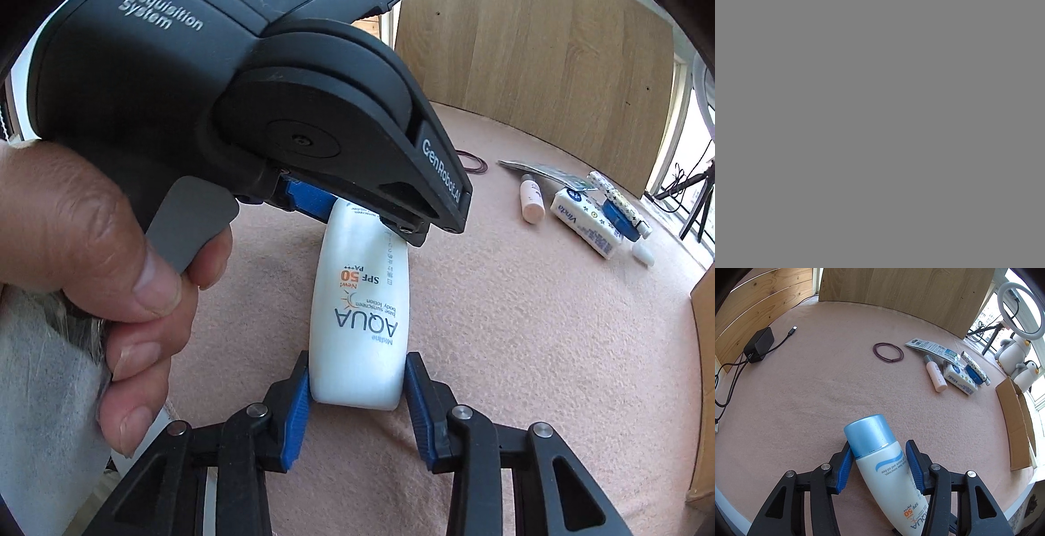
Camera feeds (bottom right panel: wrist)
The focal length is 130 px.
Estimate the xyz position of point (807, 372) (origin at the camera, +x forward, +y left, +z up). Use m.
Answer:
(0.154, 0.103, 0.051)

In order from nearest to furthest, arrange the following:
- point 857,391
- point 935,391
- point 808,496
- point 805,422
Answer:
point 808,496 → point 805,422 → point 857,391 → point 935,391

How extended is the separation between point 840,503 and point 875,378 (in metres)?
0.160

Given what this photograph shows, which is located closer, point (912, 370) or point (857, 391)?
point (857, 391)

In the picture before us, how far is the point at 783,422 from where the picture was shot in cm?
11.8

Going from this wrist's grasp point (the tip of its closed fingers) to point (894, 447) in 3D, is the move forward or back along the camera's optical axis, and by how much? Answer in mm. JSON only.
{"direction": "back", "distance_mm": 30}

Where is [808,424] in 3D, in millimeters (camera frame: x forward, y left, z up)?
(126, 81, -18)

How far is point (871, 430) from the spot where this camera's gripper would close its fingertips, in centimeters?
3.6

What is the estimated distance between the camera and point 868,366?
0.591ft

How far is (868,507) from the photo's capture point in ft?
0.333

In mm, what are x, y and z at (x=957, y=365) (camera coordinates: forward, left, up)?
(186, -136, 75)

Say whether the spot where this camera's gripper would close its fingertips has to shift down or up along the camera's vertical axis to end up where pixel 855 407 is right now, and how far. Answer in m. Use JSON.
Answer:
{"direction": "up", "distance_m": 0.036}

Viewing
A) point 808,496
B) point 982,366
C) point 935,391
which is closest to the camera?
point 808,496

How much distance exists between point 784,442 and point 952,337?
19.79 inches

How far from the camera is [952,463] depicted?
0.141 m

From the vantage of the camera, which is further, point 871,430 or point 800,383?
point 800,383

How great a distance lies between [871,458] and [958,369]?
0.205m

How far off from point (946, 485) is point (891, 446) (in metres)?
0.053

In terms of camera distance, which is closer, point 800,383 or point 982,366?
point 800,383

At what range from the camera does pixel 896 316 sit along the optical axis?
11.60 inches

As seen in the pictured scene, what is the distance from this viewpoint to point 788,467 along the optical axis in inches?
3.92

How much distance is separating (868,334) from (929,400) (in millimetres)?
167

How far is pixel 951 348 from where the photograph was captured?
28.2 cm

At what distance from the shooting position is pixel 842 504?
9.7 cm

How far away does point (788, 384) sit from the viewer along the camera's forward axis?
140mm

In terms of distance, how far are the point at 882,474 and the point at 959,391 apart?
0.207 metres

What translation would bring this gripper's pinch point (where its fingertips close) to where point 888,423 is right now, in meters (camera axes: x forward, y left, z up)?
(0.018, -0.009, 0.018)
